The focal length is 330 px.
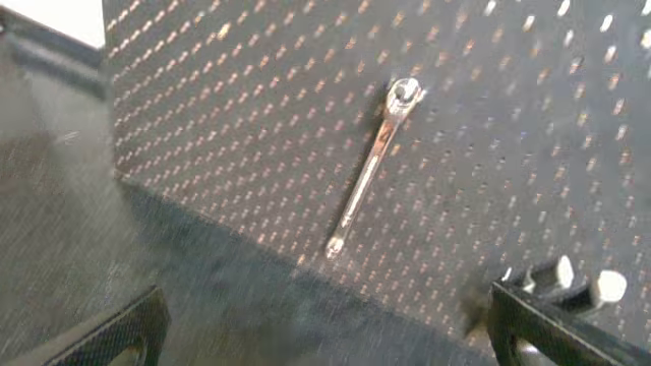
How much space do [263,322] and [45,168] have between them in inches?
12.86

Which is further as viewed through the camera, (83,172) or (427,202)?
(83,172)

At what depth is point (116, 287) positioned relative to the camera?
12.59 inches

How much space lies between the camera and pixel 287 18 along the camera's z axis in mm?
250

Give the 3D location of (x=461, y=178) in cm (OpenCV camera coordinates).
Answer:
(11.7, -0.5, 27.0)

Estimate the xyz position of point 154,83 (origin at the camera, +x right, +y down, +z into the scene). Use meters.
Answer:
(-0.162, -0.099, 0.324)

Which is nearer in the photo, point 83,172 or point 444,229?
point 444,229

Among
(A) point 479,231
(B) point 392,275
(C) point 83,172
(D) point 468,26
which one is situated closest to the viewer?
(D) point 468,26

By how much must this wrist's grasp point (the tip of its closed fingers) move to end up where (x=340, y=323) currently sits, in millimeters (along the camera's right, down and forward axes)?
(23, 114, 254)

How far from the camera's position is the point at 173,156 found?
0.365 meters

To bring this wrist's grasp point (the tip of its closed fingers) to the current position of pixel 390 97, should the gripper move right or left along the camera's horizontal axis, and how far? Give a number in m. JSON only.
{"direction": "right", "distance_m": 0.055}

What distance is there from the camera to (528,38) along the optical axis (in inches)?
8.27

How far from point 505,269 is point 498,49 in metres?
0.192

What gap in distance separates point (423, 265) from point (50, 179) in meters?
0.435

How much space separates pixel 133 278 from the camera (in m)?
0.331

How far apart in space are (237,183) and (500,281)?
0.275m

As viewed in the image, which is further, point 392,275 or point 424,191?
point 392,275

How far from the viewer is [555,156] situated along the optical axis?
24.0 cm

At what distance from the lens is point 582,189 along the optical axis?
0.800 feet

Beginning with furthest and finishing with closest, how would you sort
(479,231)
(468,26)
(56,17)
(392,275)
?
(56,17) > (392,275) > (479,231) > (468,26)

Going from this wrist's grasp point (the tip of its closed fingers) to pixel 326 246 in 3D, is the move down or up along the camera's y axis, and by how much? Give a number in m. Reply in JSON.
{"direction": "down", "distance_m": 0.032}

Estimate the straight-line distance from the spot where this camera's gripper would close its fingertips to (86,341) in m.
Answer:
0.057

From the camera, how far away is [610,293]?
22.3 cm

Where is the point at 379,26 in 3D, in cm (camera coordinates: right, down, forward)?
(4.4, -11.2, 23.3)

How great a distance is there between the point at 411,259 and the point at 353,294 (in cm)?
9.1

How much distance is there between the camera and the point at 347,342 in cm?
33.9

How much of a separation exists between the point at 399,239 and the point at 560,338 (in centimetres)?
25.8
